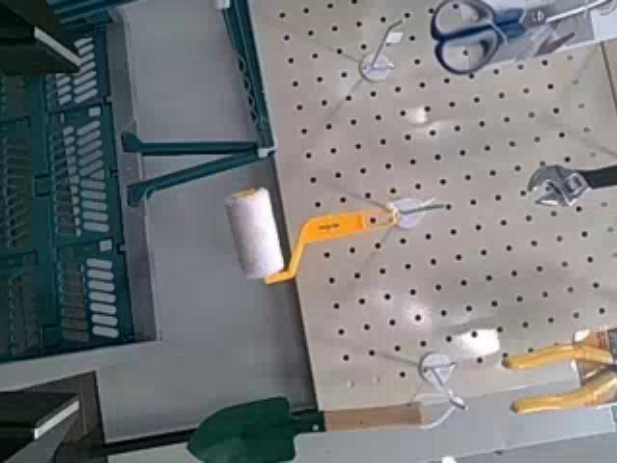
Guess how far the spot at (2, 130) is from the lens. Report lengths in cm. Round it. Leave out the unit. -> 34
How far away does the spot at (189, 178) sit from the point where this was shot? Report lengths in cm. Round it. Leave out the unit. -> 34
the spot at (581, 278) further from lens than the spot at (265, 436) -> yep
